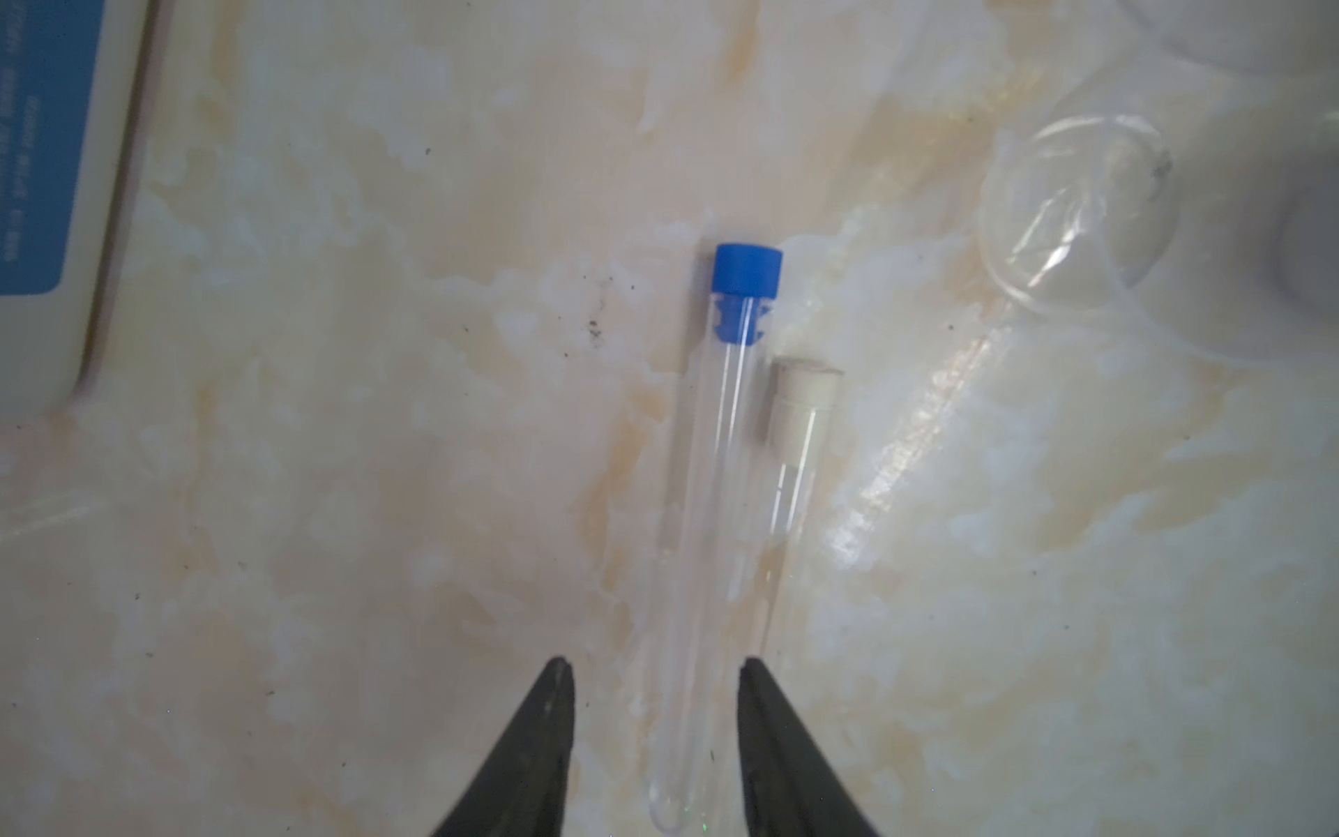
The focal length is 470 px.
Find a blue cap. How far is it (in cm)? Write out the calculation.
Pixel: (746, 274)
Opposite edges: (714, 266), (779, 274)
Apparent size = sqrt((779 - 714)^2 + (274 - 266)^2) = 65 px
Actual size ≈ 1.4 cm
Distance from the camera = focal length * actual size / apparent size = 470 * 1.4 / 65 = 10.1 cm
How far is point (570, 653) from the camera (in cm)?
14.7
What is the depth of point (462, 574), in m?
0.15
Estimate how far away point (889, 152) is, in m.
0.11
